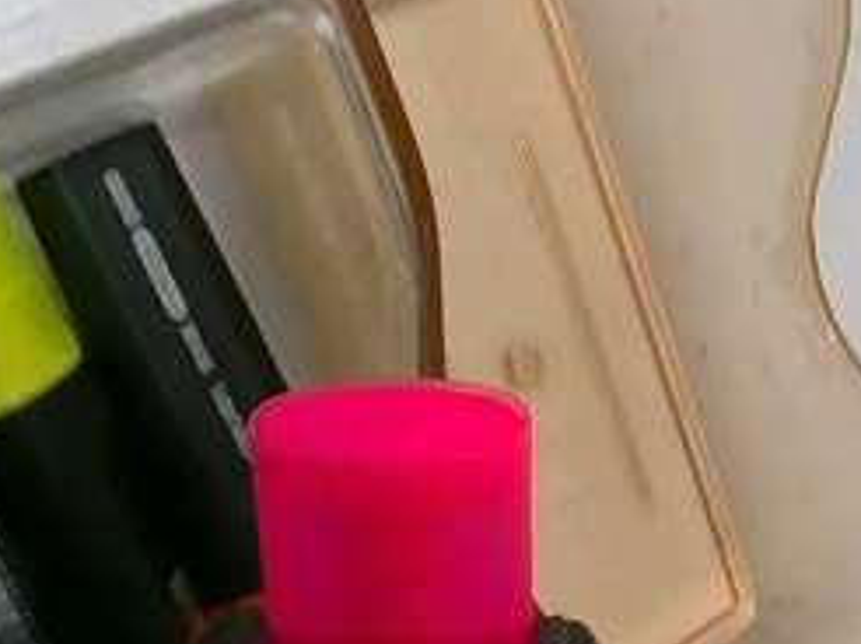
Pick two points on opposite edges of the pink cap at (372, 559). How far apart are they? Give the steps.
Actual span ≈ 2.5 cm
Endpoints: (262, 562), (528, 557)
Span in pixels = √((528 − 262)² + (562 − 557)²) = 266 px
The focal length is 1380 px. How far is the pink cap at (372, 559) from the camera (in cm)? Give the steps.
Depth = focal length × actual span / span in pixels = 1380 × 2.5 / 266 = 13.0 cm
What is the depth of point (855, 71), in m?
0.288
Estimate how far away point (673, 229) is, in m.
0.270
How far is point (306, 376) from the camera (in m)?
0.234
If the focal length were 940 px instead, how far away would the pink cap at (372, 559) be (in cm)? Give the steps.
Depth = focal length × actual span / span in pixels = 940 × 2.5 / 266 = 8.8 cm
